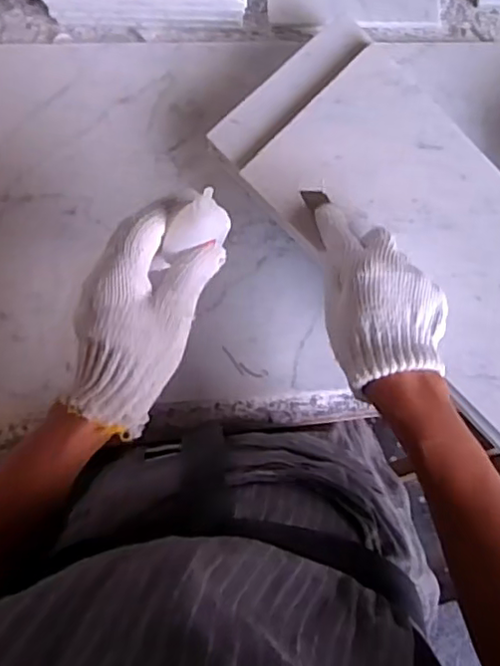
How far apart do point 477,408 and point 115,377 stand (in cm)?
28.4

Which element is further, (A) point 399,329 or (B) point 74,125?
(B) point 74,125

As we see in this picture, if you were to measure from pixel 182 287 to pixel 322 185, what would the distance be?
0.507 feet

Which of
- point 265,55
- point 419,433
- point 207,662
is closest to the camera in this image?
point 207,662

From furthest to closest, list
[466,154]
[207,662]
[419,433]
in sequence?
[466,154], [419,433], [207,662]

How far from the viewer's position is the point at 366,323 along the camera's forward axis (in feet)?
1.292

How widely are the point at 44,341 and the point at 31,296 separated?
0.040m

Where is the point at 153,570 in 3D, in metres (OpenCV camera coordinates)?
(-0.040, 0.105, 0.292)

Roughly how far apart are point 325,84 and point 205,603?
378mm

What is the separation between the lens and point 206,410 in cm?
54.3

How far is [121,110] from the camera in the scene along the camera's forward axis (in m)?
0.518

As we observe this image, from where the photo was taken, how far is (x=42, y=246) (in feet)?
1.747

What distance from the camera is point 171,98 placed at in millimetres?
512

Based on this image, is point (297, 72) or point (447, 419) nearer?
point (447, 419)

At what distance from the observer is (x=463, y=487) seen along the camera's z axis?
0.363 metres

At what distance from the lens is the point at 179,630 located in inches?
9.76

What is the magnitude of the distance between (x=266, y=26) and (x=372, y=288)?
0.274 metres

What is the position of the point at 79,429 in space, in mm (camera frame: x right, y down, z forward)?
(-95, 53, 377)

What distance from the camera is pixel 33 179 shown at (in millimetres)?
529

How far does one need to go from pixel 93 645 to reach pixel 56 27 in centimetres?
47.3

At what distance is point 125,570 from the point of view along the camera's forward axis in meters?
0.299

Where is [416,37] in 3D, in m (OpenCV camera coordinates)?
(0.150, -0.268, 0.502)
